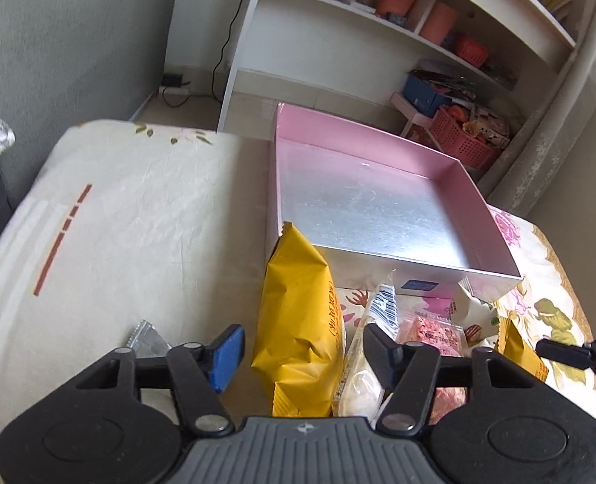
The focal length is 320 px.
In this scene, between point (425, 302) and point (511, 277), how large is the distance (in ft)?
0.320

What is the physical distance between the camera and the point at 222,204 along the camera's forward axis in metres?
0.261

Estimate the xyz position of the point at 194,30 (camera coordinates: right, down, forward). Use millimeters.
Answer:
(-338, -692, 826)

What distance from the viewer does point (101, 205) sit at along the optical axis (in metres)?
0.220

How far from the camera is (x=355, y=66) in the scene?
104.9cm

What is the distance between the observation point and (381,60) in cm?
102.6

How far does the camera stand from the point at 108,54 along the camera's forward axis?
0.439 meters

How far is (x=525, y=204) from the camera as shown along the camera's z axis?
84.8 cm

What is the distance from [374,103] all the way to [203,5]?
2.476ft

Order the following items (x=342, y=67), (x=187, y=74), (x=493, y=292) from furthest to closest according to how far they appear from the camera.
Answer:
(x=342, y=67) > (x=187, y=74) > (x=493, y=292)

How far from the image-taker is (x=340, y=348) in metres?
0.146

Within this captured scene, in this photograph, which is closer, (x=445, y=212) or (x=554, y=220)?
(x=445, y=212)

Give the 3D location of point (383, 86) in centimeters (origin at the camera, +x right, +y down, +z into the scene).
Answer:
(33.4, -62.0, 112.2)

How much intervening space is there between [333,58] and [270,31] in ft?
0.825

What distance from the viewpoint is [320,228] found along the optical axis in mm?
279

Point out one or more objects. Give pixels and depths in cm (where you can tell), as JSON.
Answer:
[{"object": "yellow packet", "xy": [303, 329], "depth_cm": 14.0}, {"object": "clear-wrapped white snack", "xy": [362, 376]}, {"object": "silver wrapper", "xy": [145, 338], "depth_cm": 16.3}, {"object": "pink box", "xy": [469, 189], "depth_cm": 35.4}]

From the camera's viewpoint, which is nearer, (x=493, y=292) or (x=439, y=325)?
(x=439, y=325)

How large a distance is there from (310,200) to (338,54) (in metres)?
0.966
